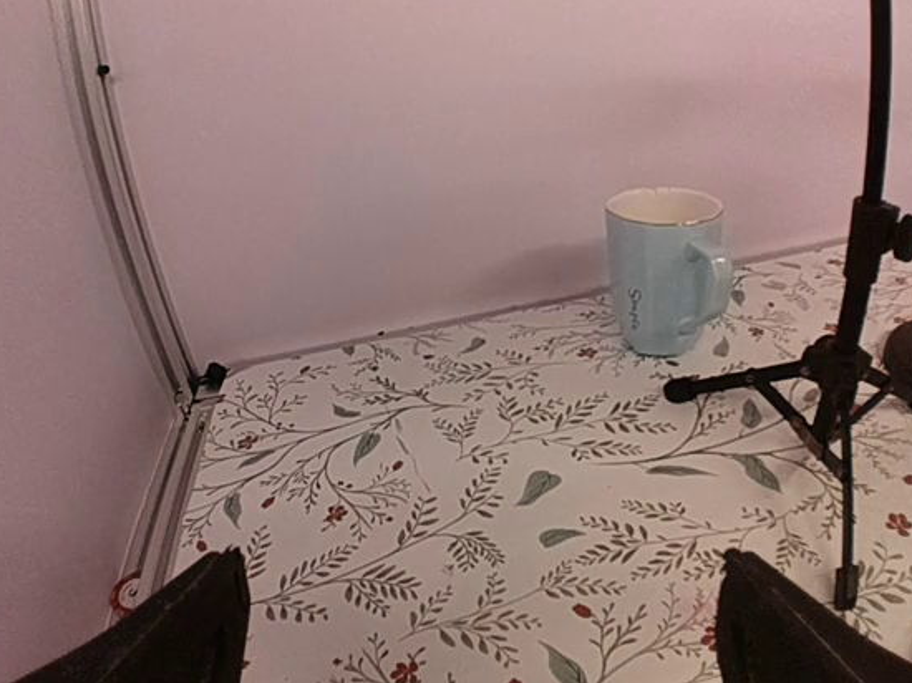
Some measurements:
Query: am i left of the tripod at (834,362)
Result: yes
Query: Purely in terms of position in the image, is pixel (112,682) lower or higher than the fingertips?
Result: lower
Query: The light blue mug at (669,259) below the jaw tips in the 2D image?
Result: no
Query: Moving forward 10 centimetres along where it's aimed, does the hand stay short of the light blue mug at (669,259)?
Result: yes
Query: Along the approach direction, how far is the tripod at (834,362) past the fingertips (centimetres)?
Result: around 15.5 centimetres
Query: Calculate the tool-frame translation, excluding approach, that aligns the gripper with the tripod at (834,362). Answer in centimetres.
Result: right by 18.5 centimetres, down by 4.8 centimetres
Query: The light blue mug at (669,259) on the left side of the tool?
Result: no
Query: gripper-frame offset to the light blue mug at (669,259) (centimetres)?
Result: right by 12.4 centimetres, down by 3.8 centimetres, forward by 27.0 centimetres
